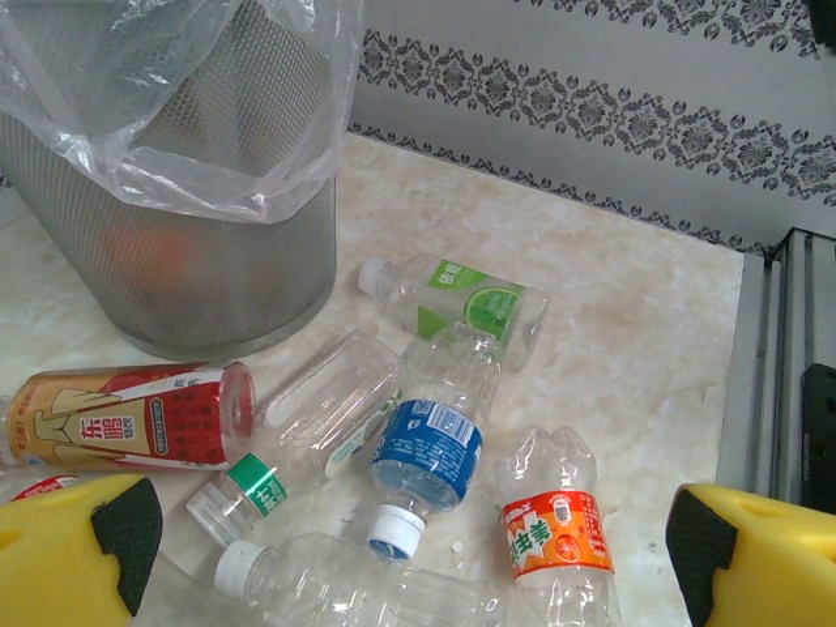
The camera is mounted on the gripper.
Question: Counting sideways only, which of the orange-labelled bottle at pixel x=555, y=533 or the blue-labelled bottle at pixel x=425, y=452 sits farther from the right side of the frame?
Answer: The blue-labelled bottle.

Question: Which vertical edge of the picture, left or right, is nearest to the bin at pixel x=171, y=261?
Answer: Left.

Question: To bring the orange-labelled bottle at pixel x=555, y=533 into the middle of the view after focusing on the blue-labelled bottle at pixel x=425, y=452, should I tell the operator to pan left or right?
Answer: Right.

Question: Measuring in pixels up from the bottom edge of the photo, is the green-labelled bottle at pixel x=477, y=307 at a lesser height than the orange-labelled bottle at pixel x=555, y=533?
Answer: No.

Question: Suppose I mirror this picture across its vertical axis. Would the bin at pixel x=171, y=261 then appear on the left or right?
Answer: Right.

